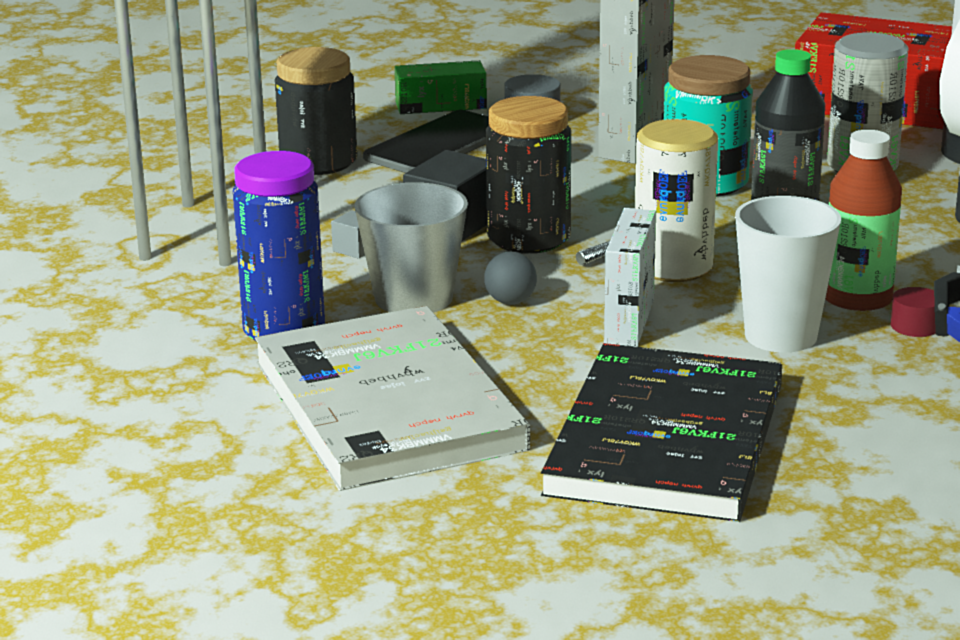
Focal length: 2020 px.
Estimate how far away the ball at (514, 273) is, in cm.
162.4
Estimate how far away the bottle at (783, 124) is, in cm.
172.3
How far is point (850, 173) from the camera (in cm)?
158.8
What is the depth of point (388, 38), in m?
2.256
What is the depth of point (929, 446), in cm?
142.6
